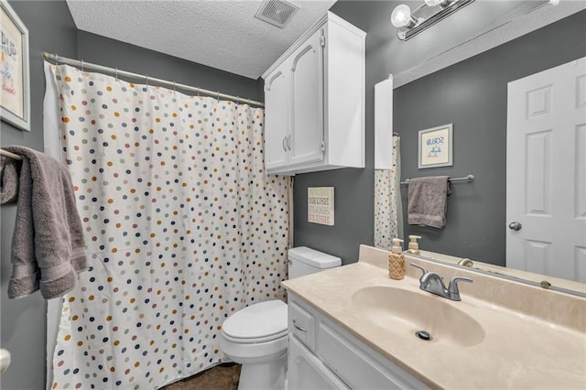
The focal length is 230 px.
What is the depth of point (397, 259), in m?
1.067
